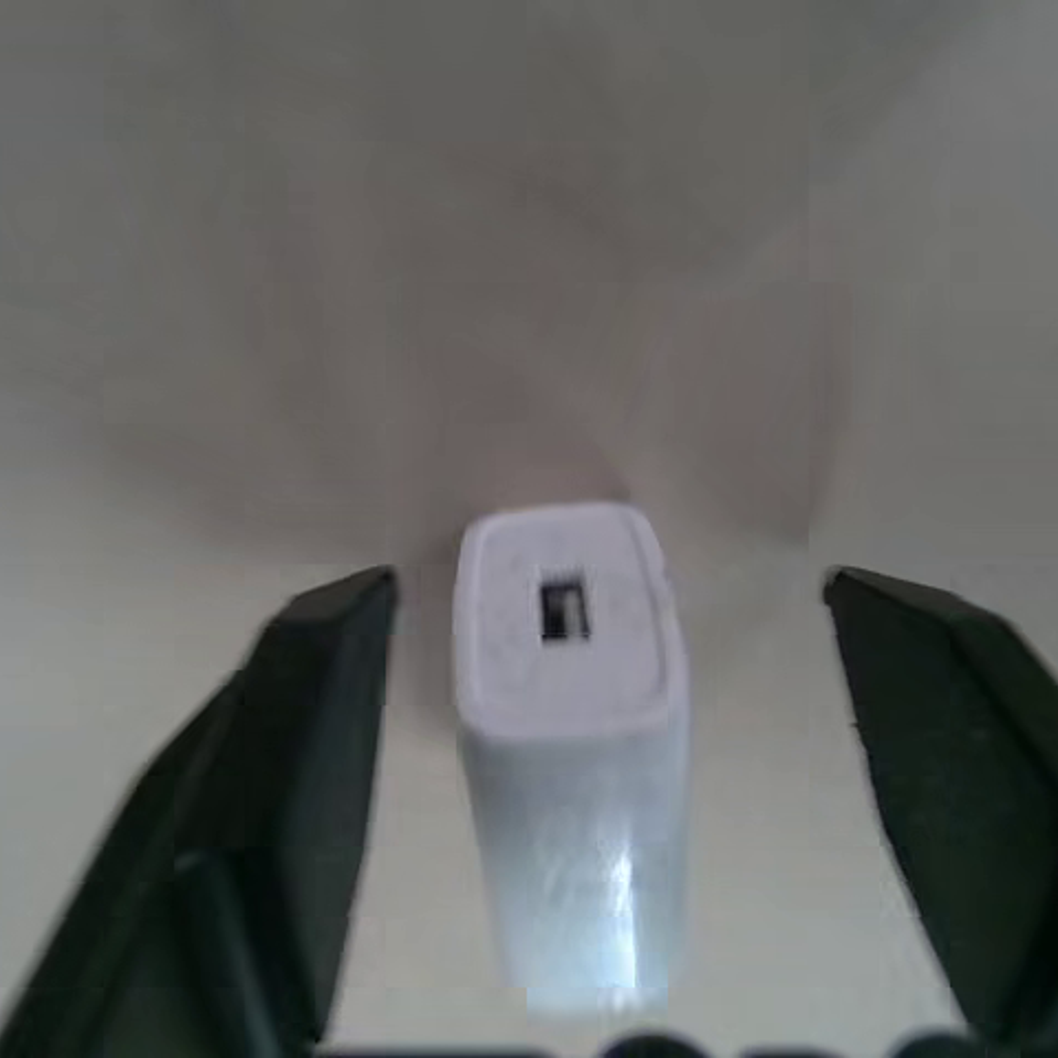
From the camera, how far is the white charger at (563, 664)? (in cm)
9 centimeters or so.
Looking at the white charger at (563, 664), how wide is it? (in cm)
That'd be about 2 centimeters.
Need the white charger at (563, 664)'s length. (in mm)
That's around 60 millimeters.
